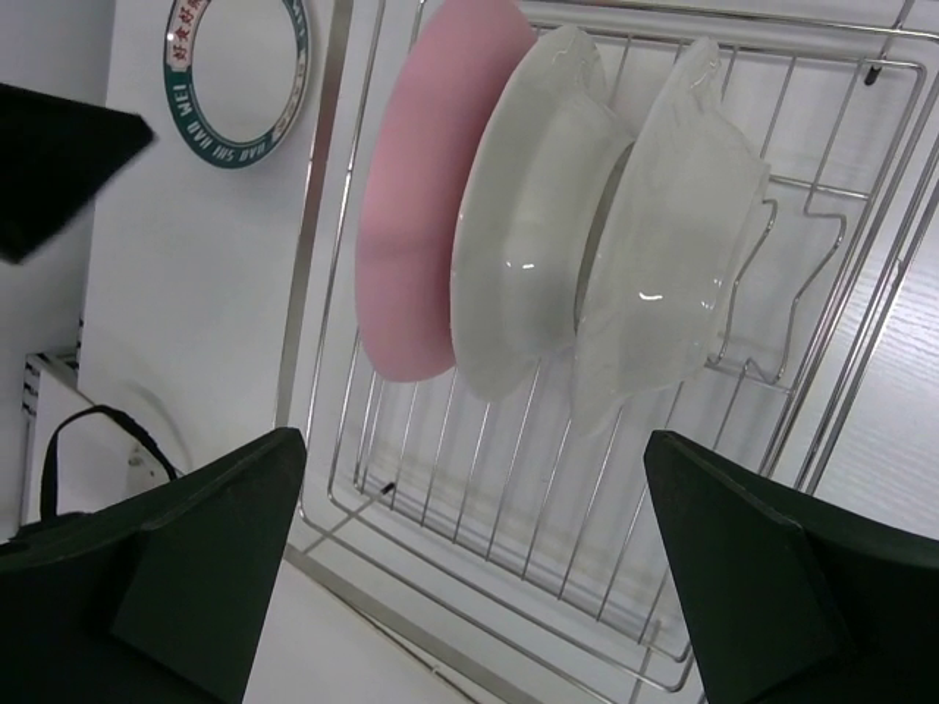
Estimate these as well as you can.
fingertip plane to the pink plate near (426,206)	0.106 m
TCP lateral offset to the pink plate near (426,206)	0.017 m to the left
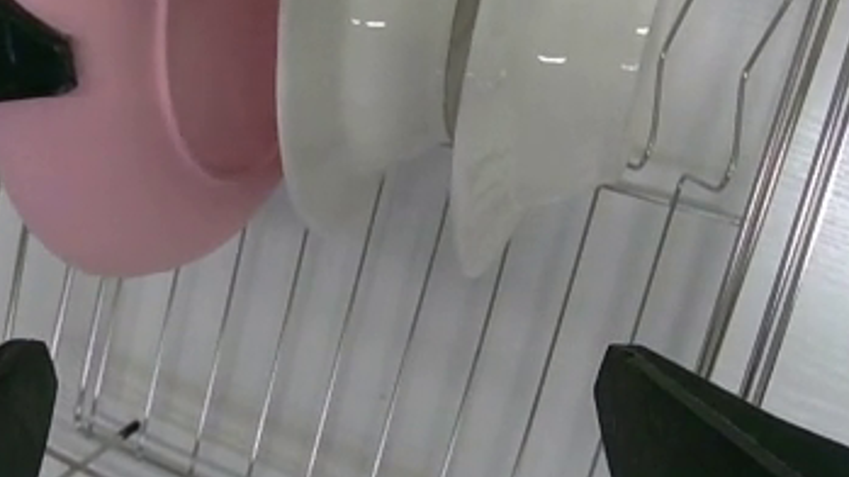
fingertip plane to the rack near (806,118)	0.196 m
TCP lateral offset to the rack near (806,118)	0.192 m to the right
